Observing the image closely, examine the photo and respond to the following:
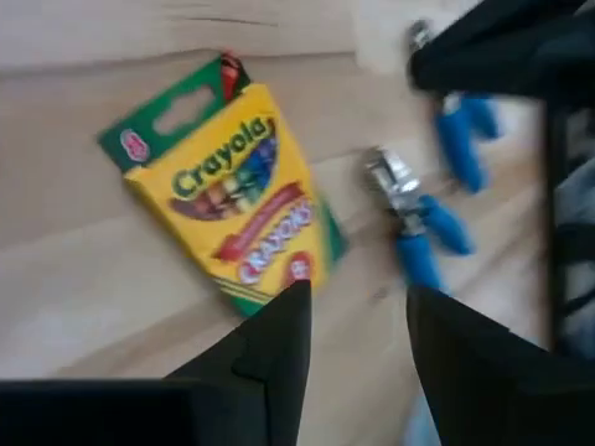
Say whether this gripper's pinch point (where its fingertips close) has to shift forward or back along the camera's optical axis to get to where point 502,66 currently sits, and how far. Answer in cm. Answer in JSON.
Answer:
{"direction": "forward", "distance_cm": 2.0}

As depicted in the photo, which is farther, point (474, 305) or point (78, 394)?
point (474, 305)

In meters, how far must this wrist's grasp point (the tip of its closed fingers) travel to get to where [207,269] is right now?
0.078

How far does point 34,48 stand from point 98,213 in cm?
5.4

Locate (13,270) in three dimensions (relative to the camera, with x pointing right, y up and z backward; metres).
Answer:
(-0.088, -0.015, -0.129)

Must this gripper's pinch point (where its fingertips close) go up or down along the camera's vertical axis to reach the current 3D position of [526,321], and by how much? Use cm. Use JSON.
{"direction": "down", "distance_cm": 9.9}

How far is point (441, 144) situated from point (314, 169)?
13.5cm

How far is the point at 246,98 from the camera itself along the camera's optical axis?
0.570ft

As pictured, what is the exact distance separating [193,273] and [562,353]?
551mm

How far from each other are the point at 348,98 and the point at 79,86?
0.138 m

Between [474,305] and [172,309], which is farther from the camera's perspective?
[474,305]

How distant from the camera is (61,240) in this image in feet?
0.451

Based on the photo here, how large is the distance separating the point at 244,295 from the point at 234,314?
1.4 centimetres

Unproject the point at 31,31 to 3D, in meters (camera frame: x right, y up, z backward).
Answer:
(-0.082, 0.059, -0.129)

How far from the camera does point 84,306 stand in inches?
5.65

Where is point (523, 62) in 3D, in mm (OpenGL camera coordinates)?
(74, 53, -126)

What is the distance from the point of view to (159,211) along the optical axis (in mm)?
152

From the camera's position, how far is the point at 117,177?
0.148 meters

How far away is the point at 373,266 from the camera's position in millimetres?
253

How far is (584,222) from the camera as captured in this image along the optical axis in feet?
1.540

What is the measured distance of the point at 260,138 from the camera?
17.8cm

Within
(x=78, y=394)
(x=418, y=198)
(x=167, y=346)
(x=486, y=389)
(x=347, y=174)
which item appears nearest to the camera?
(x=78, y=394)

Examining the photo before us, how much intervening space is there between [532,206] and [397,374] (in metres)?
0.297

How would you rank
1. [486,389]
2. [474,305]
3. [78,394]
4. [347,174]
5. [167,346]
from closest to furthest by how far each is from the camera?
1. [78,394]
2. [486,389]
3. [167,346]
4. [347,174]
5. [474,305]

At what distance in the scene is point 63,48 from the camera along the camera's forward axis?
0.134 m

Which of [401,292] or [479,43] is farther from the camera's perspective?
[401,292]

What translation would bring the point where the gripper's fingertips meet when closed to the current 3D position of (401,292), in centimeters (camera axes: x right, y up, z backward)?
(5.5, -2.9, -16.8)
